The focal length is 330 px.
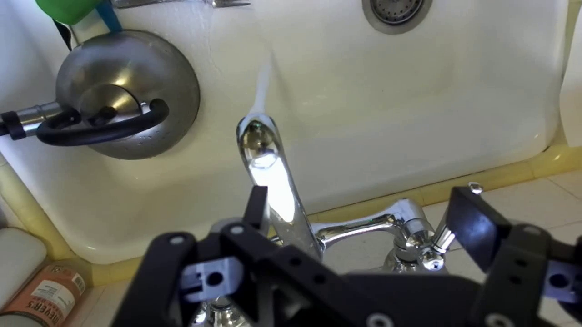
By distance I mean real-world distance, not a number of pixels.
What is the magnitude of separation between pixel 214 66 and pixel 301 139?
193 millimetres

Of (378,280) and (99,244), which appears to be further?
(99,244)

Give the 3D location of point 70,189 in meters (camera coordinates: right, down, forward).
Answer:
(-0.339, 0.037, 0.509)

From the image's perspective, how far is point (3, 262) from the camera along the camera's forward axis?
422 millimetres

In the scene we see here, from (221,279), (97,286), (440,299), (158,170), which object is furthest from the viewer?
(158,170)

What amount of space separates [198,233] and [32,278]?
22.3cm

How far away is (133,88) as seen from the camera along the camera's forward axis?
0.45 metres

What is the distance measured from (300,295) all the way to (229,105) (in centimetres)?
52.6

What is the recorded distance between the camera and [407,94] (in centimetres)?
57.7

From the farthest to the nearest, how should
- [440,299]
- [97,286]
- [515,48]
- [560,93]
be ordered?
1. [97,286]
2. [515,48]
3. [560,93]
4. [440,299]

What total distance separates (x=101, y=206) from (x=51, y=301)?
0.17m

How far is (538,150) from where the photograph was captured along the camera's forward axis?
46.8 cm

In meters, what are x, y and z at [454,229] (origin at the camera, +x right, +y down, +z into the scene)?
(0.073, 0.030, 0.152)

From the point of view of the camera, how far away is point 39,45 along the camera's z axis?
0.50m

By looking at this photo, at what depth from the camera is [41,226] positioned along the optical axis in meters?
0.47

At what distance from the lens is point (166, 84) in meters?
0.48

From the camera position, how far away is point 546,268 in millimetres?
90

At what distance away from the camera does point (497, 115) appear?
20.00 inches

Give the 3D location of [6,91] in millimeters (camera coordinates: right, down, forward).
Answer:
(-380, -98, 442)

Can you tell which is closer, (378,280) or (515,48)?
(378,280)

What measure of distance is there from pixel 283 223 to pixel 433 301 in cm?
16.7

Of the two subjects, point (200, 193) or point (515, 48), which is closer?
point (515, 48)

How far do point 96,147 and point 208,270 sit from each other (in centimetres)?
43.2
